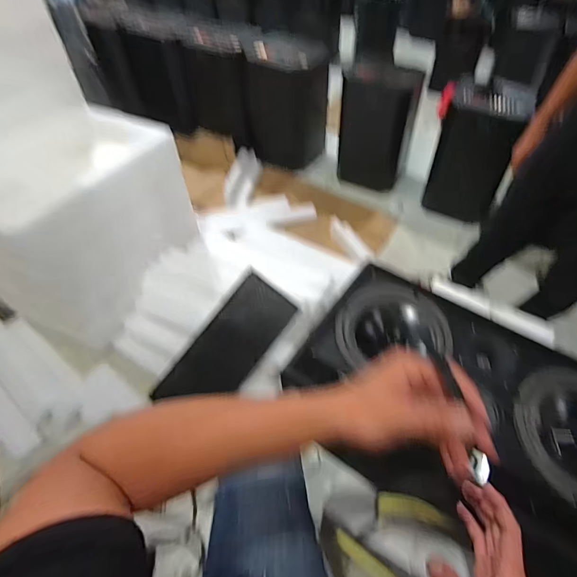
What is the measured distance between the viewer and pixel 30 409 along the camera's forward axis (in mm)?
1261

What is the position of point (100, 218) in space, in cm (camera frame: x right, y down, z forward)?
(-57.9, -23.0, 120.6)

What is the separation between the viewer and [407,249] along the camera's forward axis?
1700mm

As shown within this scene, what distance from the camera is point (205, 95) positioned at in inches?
79.00

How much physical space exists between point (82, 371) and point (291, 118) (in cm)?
151.1

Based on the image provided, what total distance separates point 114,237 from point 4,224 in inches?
11.17

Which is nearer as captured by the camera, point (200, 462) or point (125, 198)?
point (200, 462)

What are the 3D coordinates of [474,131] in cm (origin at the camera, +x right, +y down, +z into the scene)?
(85.1, -71.7, 147.1)

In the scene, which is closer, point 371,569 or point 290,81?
point 371,569

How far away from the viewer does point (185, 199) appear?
4.719ft

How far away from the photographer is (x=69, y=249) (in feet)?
4.00

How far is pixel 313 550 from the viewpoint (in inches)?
25.25

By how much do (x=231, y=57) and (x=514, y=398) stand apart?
6.410 feet

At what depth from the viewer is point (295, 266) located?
1487 mm

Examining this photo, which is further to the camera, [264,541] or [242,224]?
[242,224]

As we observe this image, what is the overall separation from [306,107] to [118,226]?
1220 mm

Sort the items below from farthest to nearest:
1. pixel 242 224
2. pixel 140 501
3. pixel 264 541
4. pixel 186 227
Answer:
pixel 242 224
pixel 186 227
pixel 264 541
pixel 140 501

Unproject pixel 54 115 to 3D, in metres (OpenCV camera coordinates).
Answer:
(-0.768, -0.588, 1.276)

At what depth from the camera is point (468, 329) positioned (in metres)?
0.62

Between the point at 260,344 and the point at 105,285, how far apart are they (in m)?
0.58

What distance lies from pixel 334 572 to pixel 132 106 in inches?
98.26

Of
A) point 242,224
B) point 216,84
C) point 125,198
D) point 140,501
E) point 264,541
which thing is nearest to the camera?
point 140,501

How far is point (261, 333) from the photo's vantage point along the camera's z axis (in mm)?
1187
